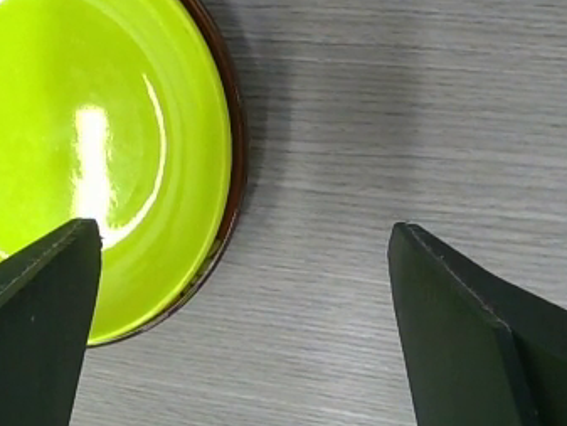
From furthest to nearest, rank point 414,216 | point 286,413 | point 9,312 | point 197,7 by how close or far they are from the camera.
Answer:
1. point 286,413
2. point 414,216
3. point 197,7
4. point 9,312

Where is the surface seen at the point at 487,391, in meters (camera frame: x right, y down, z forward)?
(0.027, 0.024, 0.092)

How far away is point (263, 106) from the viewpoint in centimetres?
23.1

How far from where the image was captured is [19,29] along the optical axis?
8.83 inches

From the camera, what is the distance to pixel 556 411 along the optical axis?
7.2 centimetres

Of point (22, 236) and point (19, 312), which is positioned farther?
point (22, 236)

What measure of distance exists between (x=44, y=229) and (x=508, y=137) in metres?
0.169

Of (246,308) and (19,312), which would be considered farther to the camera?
(246,308)

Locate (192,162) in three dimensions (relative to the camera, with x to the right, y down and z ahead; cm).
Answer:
(-3.0, -1.7, 21.5)

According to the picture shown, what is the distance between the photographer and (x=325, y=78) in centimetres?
22.4

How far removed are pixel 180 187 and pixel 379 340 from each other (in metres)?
0.091

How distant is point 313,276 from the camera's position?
0.795 feet

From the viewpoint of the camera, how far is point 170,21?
0.659 feet

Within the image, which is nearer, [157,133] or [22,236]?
[157,133]

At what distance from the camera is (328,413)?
254mm

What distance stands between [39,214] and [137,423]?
0.094 metres

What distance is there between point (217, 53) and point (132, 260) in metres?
0.080

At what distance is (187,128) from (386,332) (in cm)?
10.2

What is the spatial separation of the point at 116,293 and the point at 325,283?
7.5cm

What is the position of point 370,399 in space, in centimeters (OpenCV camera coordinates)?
(3.2, 6.8, 25.0)

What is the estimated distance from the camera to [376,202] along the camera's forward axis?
0.232 m

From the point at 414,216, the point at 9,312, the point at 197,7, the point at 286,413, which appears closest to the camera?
the point at 9,312

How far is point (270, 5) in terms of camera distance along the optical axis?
0.222m
